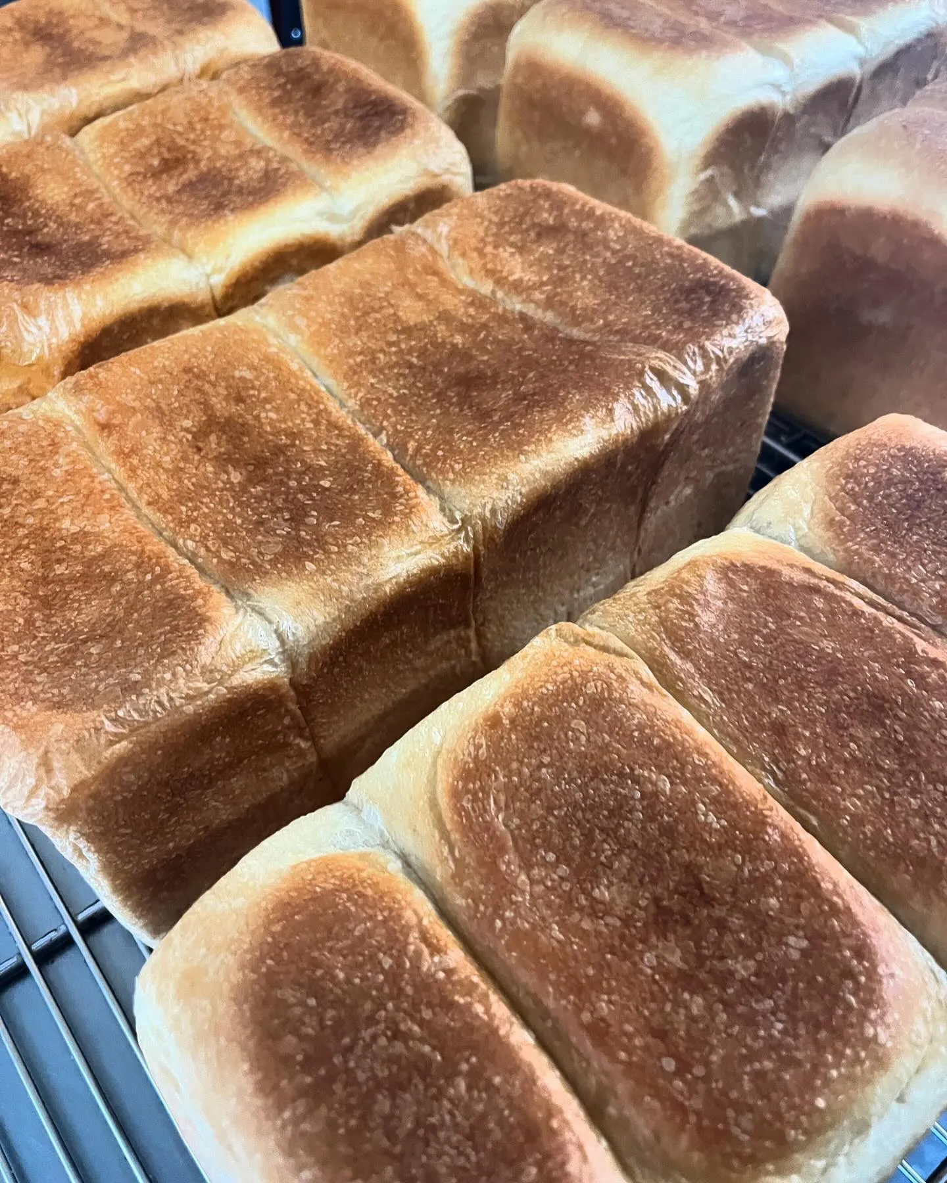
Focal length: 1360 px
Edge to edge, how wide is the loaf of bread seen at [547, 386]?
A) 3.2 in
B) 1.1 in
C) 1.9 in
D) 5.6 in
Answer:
D) 5.6 in
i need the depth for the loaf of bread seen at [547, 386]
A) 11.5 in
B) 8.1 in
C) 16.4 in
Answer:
C) 16.4 in
